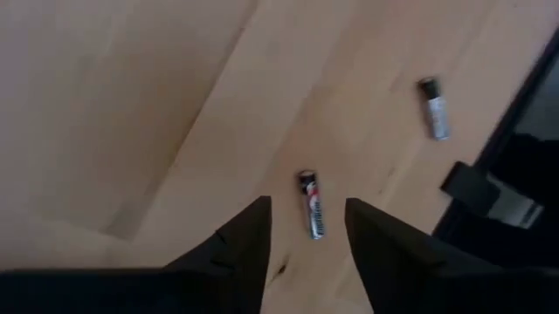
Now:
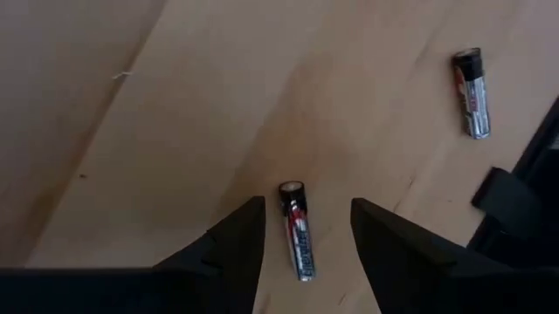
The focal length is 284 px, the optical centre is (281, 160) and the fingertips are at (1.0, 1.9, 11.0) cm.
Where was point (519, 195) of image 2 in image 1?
[477, 183]
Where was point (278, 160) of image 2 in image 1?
[296, 156]
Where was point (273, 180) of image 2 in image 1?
[293, 169]
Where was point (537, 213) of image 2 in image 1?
[494, 197]
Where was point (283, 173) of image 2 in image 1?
[300, 164]
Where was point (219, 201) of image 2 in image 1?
[258, 183]
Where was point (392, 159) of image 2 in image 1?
[376, 155]
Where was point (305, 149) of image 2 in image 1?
[314, 148]
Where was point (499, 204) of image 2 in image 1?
[462, 190]
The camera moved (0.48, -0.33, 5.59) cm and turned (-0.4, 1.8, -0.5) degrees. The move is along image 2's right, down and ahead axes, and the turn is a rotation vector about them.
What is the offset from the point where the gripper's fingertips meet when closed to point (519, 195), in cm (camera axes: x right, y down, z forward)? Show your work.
Match in image 1: (477, 183)
Lens distortion: small
Without the rotation = (477, 183) rotated by (0.4, -1.8, 0.5) degrees = (464, 182)
Disparity in x = 464 − 519 = -55 px
Pixels from centre = 464 − 281 = 183 px
Depth = (focal length × move right − pixels from centre × move ahead) / disparity = (284 × 0.48 − 183 × 5.59) / (-55) = (136.32 − 1022.97) / (-55) = -886.65 / (-55) = 16.1 cm
Right of the camera ≈ 13.7 cm
Down from the camera ≈ 2.1 cm
From the fingertips = (right, down, depth) − fingertips = (13.7, 2.1, 16.1) − (1.0, 1.9, 11.0) = (12.7, 0.2, 5.1) cm
Would the fingertips close on that exact spot? no
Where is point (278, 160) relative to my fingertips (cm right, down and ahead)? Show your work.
Match in image 1: (296, 156)
Lens distortion: small
Without the rotation = (296, 156) rotated by (0.4, -1.8, 0.5) degrees = (287, 154)
Disparity in x = 287 − 278 = 9 px, too small to triangulate
Depth ≈ 11.1 cm
Right of the camera = (x − centre x) × depth / focal length = (278 − 281) × 11.1 / 284 = -0.1 cm
Down from the camera = (y − centre y) × depth / focal length = (160 − 160) × 11.1 / 284 = 0.0 cm
From the fingertips = (right, down, depth) − fingertips = (-0.1, 0.0, 11.1) − (1.0, 1.9, 11.0) = (-1.1, -1.9, 0.1) cm
Would the fingertips close on that exact spot? maybe
